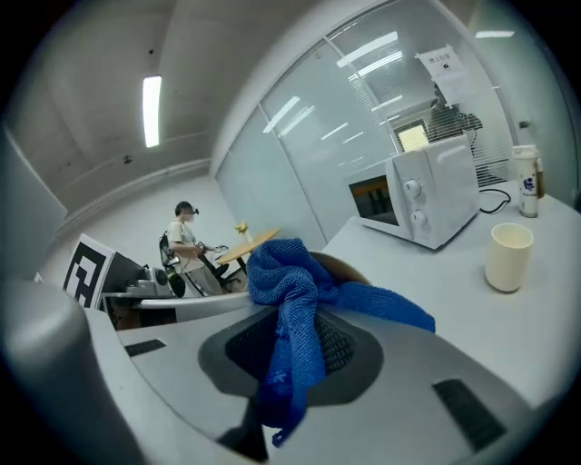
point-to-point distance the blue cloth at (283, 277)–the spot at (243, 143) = 2.38 m.
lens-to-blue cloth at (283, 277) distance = 0.10 m.
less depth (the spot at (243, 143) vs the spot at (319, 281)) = The spot at (319, 281).
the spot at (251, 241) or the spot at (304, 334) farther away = The spot at (251, 241).
